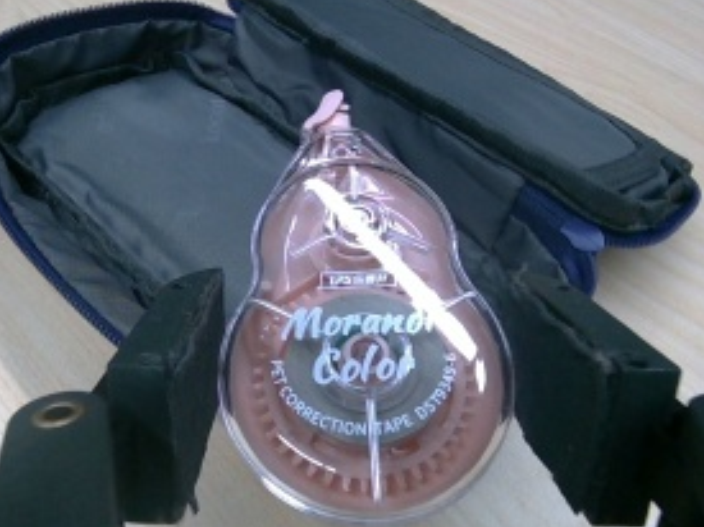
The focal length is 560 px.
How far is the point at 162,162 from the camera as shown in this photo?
0.221m

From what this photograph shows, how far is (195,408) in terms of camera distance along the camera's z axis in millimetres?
76

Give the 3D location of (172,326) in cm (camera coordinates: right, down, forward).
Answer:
(-2.5, 0.9, 7.6)

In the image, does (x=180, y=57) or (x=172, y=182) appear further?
(x=180, y=57)

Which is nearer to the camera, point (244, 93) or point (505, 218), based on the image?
point (505, 218)

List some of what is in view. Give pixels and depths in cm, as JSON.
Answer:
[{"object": "pink correction tape", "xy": [362, 351], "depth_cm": 8.2}, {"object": "open pencil case", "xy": [160, 159], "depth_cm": 22.2}]

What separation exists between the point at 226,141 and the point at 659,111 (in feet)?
0.701

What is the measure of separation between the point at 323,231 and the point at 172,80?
19.5cm

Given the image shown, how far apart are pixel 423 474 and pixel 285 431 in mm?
21

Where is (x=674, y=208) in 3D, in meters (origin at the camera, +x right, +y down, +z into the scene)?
(0.115, -0.020, 0.207)

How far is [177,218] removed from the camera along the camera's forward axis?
20.5cm

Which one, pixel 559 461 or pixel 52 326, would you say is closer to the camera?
pixel 559 461

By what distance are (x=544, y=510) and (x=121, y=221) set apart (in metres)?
0.169

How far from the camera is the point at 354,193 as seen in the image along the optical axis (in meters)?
0.098

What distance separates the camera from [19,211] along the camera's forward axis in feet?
0.543

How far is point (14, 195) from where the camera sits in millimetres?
170

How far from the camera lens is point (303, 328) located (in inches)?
3.31

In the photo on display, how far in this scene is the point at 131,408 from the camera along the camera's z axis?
66 millimetres
